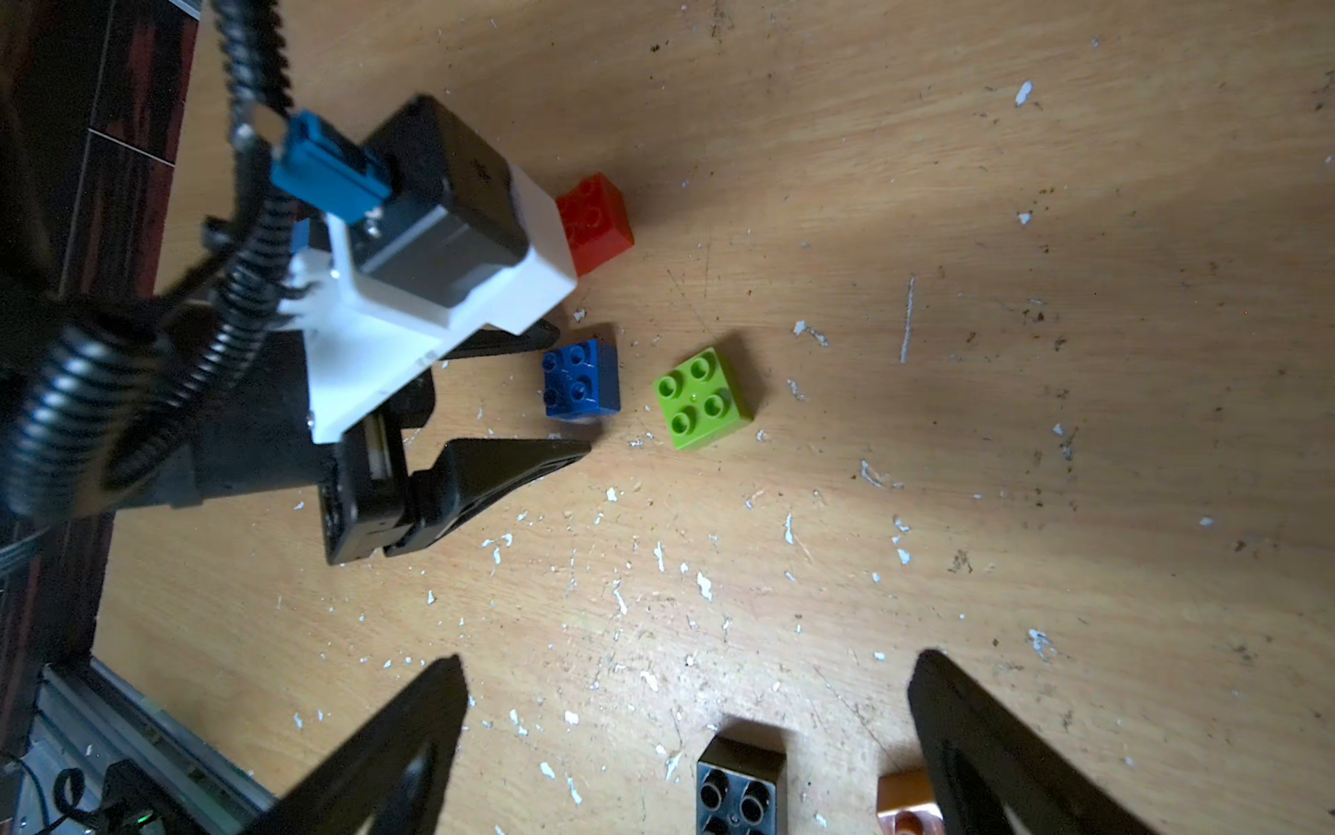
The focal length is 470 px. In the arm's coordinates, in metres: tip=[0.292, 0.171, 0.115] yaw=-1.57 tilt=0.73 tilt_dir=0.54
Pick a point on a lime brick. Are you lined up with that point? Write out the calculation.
Lime brick: pixel (697, 392)
Going straight down, the gripper lands at: (785, 583)
Error right in the image ≈ -0.030 m
Error up in the image ≈ 0.073 m
Image right, in the arm's axes = (cos(yaw), sin(yaw)) = (cos(-1.57), sin(-1.57)) = (0.001, -1.000)
Image up, in the arm's axes = (-sin(yaw), cos(yaw)) = (1.000, 0.001)
Move = error right * image right + error up * image up = -0.030 * (0.001, -1.000) + 0.073 * (1.000, 0.001) = (0.073, 0.030) m
Target = tip + move = (0.292, 0.171) + (0.073, 0.030) = (0.365, 0.201) m
Distance to move = sqrt(0.073^2 + 0.030^2) = 0.079 m
Lined up (within 0.02 m)? 0.079 >= 0.02, so no
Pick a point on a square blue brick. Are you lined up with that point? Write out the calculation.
Square blue brick: pixel (581, 390)
Going straight down, the gripper lands at: (785, 583)
Error right in the image ≈ -0.090 m
Error up in the image ≈ 0.078 m
Image right, in the arm's axes = (cos(yaw), sin(yaw)) = (cos(-1.57), sin(-1.57)) = (0.001, -1.000)
Image up, in the arm's axes = (-sin(yaw), cos(yaw)) = (1.000, 0.001)
Move = error right * image right + error up * image up = -0.090 * (0.001, -1.000) + 0.078 * (1.000, 0.001) = (0.078, 0.090) m
Target = tip + move = (0.292, 0.171) + (0.078, 0.090) = (0.370, 0.261) m
Distance to move = sqrt(0.078^2 + 0.090^2) = 0.119 m
Lined up (within 0.02 m)? 0.119 >= 0.02, so no
